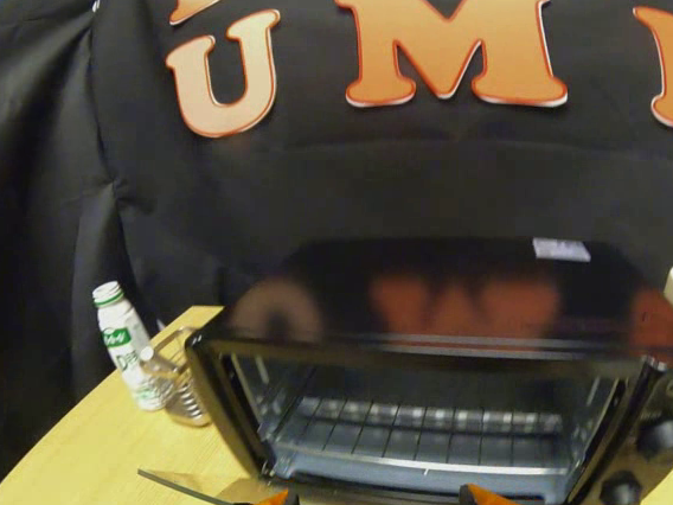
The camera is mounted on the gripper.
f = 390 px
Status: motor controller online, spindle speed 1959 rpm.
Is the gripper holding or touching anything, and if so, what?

The gripper does not appear to be holding or touching anything.

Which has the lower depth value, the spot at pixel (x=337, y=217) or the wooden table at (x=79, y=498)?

the wooden table at (x=79, y=498)

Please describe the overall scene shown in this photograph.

A toaster oven with a wire rack inside stands on a light wooden table. To its left are a white bottle with green markings and a metallic container. Large orange letters are attached to the dark fabric in the background.

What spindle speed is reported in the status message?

The reported spindle speed is 1959 rpm.

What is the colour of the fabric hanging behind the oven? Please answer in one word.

Black

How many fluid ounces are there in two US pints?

There are 32 US fluid ounces in two US pints.

